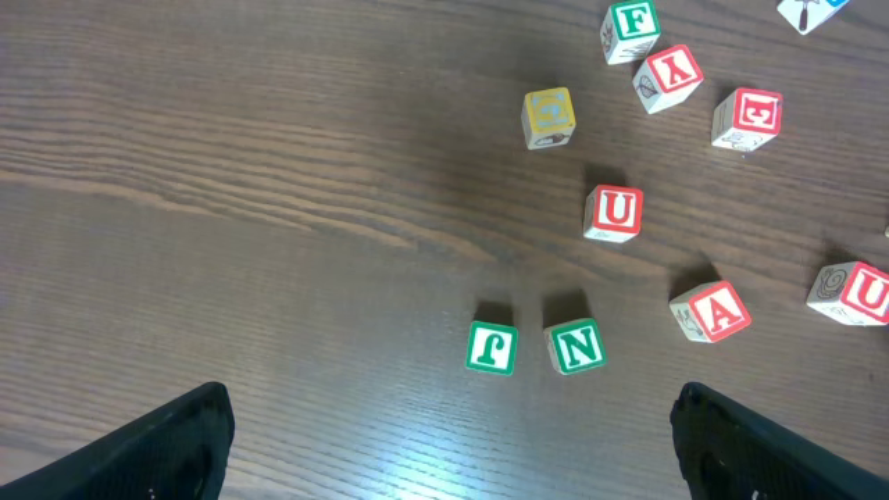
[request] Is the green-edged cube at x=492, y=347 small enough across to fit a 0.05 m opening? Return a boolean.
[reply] true
